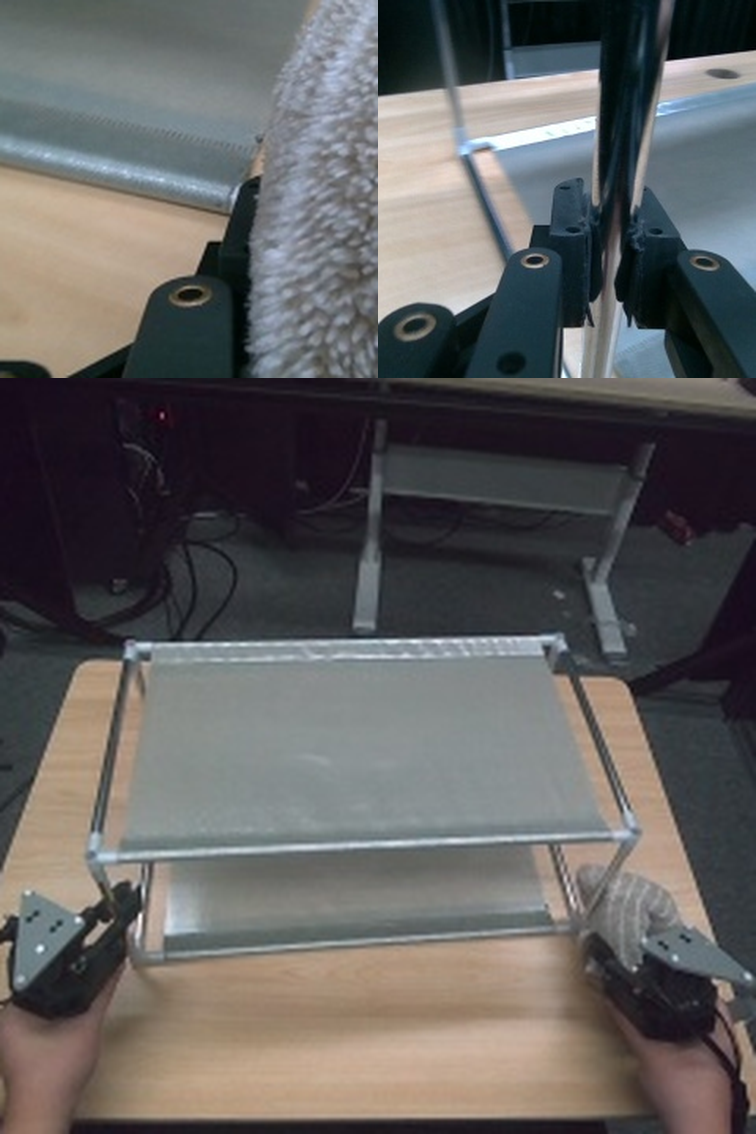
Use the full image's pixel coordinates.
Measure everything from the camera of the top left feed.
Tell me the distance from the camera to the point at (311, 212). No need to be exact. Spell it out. three inches
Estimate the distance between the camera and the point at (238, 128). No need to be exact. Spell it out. eight inches
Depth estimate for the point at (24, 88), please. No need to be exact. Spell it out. eight inches
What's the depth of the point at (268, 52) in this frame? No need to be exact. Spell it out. nine inches
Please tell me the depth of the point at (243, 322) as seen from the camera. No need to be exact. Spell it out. three inches
